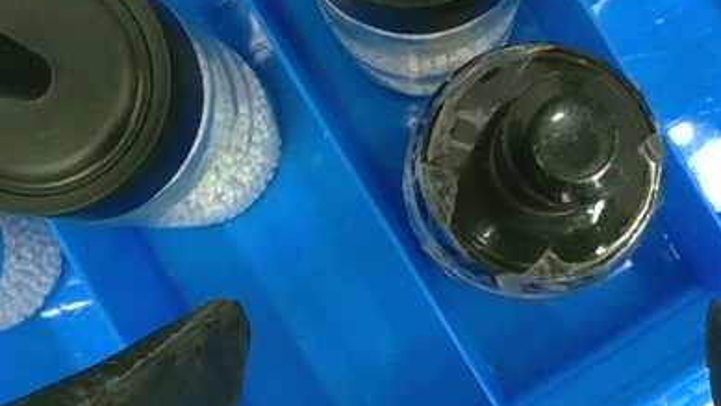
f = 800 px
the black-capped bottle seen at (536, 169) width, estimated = 5.5 centimeters.
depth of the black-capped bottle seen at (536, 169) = 14.6 centimeters.
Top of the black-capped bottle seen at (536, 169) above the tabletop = 15.0 centimeters.
